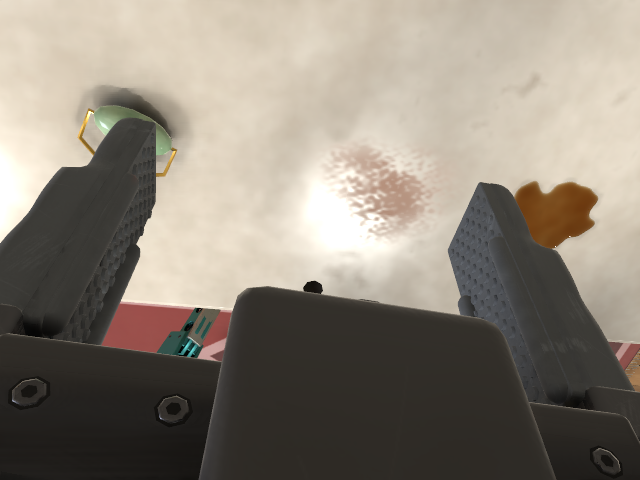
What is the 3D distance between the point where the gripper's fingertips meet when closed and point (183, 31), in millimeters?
171

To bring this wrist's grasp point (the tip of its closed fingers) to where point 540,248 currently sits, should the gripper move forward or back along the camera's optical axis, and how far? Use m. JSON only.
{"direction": "back", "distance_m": 0.027}

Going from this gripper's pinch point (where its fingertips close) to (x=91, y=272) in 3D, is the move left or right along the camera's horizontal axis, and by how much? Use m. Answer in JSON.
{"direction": "left", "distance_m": 0.042}

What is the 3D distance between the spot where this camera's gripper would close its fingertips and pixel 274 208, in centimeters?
18.7

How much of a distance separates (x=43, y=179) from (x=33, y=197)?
1.5 cm

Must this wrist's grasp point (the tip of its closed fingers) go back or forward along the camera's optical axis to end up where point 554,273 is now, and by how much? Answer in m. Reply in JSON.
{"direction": "back", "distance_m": 0.034}

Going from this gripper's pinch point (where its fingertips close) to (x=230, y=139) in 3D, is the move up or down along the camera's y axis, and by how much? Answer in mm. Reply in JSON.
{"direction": "up", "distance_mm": 46}

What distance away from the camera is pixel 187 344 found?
3.183 ft

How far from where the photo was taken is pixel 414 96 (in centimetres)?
31.0

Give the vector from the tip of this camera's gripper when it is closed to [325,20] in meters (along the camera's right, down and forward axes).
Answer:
(0.005, -0.105, 0.124)

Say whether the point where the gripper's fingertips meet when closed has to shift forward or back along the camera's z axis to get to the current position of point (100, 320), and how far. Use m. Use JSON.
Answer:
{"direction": "back", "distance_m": 0.042}

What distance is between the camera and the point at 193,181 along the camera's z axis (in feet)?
1.071

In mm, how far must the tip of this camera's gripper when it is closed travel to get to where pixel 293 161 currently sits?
172

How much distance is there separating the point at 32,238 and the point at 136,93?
0.218 metres

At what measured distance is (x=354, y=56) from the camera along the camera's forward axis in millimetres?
294

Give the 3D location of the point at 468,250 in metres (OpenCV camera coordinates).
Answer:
(0.044, 0.003, 0.153)

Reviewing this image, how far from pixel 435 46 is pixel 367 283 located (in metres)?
0.172

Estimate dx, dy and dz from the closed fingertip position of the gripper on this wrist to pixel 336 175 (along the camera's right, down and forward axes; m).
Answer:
(0.012, -0.027, 0.176)

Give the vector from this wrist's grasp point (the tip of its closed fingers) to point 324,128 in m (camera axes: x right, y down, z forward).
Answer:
(0.004, -0.054, 0.158)

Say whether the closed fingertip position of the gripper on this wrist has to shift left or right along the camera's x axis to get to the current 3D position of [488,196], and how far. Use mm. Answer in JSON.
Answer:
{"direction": "right", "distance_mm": 50}
